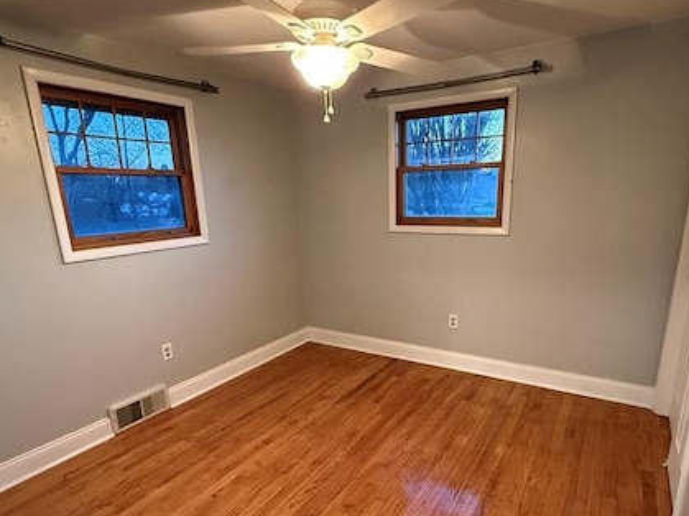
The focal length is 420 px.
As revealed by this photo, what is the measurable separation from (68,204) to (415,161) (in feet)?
7.57

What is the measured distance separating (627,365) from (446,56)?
237cm

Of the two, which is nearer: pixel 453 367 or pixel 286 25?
pixel 286 25

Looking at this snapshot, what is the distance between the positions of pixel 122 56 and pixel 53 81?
1.44 ft

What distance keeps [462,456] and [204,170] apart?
2.52 m

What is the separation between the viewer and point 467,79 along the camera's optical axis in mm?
2912

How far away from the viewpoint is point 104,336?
259cm

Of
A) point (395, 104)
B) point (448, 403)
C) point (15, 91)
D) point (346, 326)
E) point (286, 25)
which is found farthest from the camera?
point (346, 326)

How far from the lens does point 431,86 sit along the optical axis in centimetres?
307

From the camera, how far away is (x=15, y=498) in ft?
6.79

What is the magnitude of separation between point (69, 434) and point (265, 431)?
1.09 meters

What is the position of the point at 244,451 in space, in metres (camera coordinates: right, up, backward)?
(-0.57, -1.13, -2.36)

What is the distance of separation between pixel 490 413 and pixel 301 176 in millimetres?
2498

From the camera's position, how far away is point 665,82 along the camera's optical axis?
7.80 feet

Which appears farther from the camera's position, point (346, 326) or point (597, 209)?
point (346, 326)

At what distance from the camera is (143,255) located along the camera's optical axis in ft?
9.12

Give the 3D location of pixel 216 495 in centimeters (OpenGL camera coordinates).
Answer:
(-63, -118, -200)

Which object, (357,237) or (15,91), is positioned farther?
(357,237)

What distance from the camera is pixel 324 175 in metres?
3.73

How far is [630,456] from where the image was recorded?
2104 millimetres

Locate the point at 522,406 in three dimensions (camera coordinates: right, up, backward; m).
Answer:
(1.21, -1.01, -2.68)

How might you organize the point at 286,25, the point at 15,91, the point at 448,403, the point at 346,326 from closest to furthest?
1. the point at 286,25
2. the point at 15,91
3. the point at 448,403
4. the point at 346,326

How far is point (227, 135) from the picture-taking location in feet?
10.7
